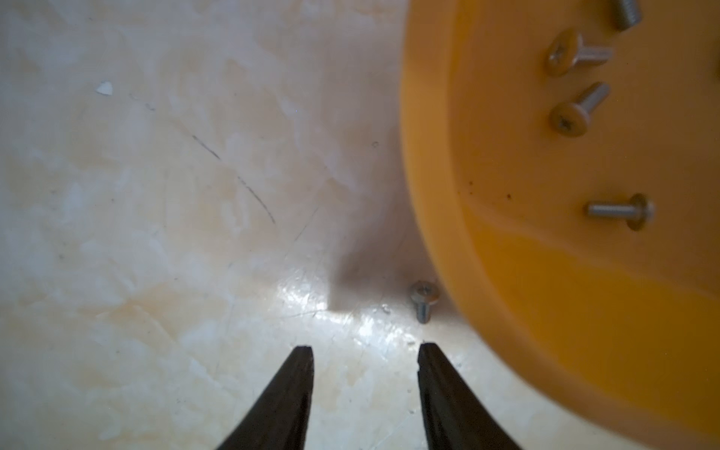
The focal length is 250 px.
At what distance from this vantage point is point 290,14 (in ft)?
0.303

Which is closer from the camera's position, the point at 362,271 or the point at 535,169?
the point at 535,169

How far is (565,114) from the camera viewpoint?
8.0 centimetres

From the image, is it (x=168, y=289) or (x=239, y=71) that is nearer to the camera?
(x=239, y=71)

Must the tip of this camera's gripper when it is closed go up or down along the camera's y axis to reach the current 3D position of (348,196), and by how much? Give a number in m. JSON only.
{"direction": "up", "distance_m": 0.060}

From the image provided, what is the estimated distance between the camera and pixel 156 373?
0.450 feet

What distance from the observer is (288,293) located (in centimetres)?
11.7

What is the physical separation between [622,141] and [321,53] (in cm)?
10.9

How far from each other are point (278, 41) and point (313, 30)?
0.014 meters

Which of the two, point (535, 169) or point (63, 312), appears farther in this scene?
point (63, 312)

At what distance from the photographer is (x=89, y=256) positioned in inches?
4.96

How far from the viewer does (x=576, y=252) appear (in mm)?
93

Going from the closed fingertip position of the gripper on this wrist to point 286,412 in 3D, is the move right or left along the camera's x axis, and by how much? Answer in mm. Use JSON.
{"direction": "left", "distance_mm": 20}

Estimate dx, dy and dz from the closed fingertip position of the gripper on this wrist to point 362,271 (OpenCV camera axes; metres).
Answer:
(0.000, -0.030, 0.015)

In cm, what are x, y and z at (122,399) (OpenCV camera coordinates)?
(-13.7, 9.5, 14.4)

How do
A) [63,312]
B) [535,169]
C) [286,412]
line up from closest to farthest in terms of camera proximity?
[286,412] < [535,169] < [63,312]

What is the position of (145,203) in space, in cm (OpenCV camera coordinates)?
(-9.9, -0.8, 11.6)

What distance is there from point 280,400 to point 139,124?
0.118 metres

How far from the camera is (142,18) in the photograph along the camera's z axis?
99mm

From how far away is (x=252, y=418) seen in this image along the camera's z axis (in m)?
0.063

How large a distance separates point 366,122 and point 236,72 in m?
0.054

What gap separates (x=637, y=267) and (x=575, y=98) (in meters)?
0.063

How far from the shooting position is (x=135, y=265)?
12.4cm

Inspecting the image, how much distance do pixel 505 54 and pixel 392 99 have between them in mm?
39

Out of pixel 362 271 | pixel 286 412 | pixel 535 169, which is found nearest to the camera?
pixel 286 412

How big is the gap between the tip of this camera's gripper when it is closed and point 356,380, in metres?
0.035

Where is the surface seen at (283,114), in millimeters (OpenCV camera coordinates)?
(-31, -40, 100)
